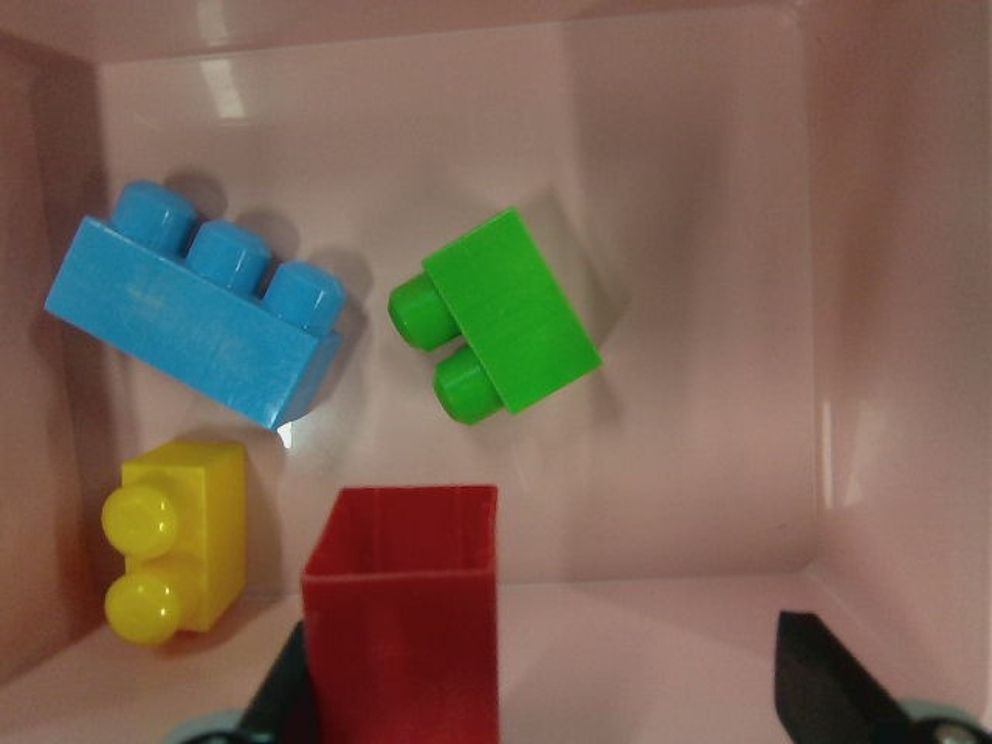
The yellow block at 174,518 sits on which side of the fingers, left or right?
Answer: left
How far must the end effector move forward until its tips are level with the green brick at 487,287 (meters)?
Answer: 0.098 meters
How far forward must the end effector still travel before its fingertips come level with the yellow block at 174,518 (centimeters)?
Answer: 8.4 centimeters
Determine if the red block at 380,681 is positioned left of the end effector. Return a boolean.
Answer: true
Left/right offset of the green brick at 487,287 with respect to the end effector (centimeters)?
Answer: left: 1.6 centimeters
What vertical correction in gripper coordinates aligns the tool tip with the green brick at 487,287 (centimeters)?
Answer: up: 7.7 centimeters
